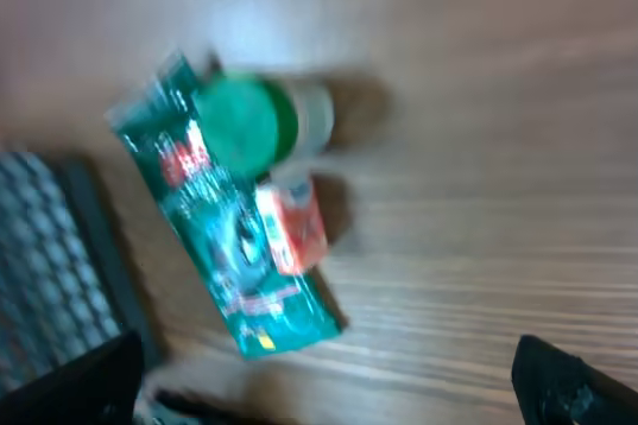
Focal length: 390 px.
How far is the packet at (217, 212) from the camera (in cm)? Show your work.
True size ≈ 28.9 cm
Endpoints: (147, 90), (296, 348)
Size in the image = sqrt((296 - 147)^2 + (348 - 90)^2) = 298 px
Distance = focal length * true size / size in the image = 390 * 28.9 / 298 = 37.8 cm
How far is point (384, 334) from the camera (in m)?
0.348
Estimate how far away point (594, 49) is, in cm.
22.1
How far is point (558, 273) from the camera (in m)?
0.266
